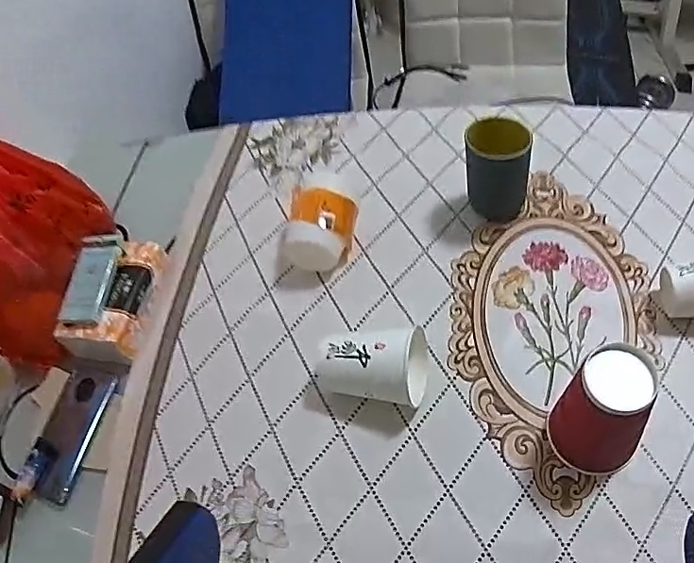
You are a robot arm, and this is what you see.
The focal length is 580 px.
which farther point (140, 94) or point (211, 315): Point (140, 94)
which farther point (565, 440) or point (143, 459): Point (143, 459)
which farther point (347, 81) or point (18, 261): Point (347, 81)
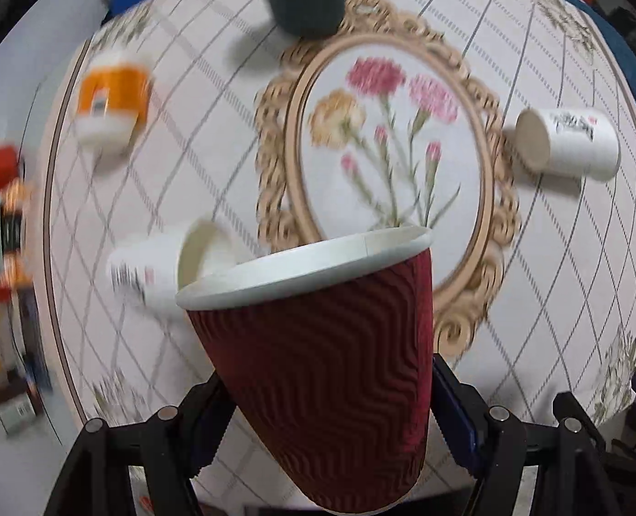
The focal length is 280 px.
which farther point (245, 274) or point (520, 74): Point (520, 74)
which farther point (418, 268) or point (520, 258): Point (520, 258)
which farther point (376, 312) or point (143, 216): Point (143, 216)
